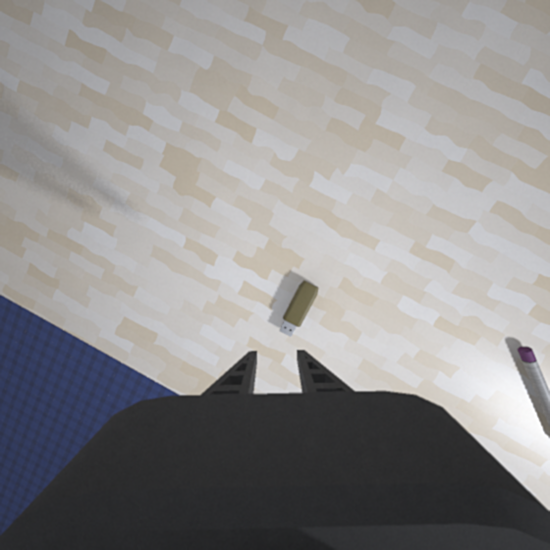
[request] Give the depth of the spot at pixel (x=22, y=23) relative to the camera.
[reply] From the viewpoint of this photo, the spot at pixel (x=22, y=23) is 19.9cm away.
[request] Could you check if the pen at (x=536, y=378) is closer to the camera than 9.3cm? Yes or no?
[reply] no
[request] Find the depth of the plug at (x=299, y=307).
[reply] The camera is separated from the plug at (x=299, y=307) by 19.7cm.
[request] camera-to-spot at pixel (x=79, y=425) minus camera-to-spot at pixel (x=109, y=38)?
[reply] The additional distance from the camera to the spot at pixel (x=79, y=425), beyond the spot at pixel (x=109, y=38), is 89.9cm.
[request] Tell me how far into the scene the spot at pixel (x=509, y=241) sits, measured from the camera.
[reply] In camera coordinates, the spot at pixel (x=509, y=241) has a depth of 18.3cm.
[request] distance between the pen at (x=536, y=378) and the spot at pixel (x=53, y=215)?
[reply] The vector from the pen at (x=536, y=378) to the spot at pixel (x=53, y=215) has a length of 45.2cm.
[request] How far is the plug at (x=299, y=307) located from the spot at pixel (x=305, y=124)?
[reply] The vector from the plug at (x=299, y=307) to the spot at pixel (x=305, y=124) has a length of 15.3cm.
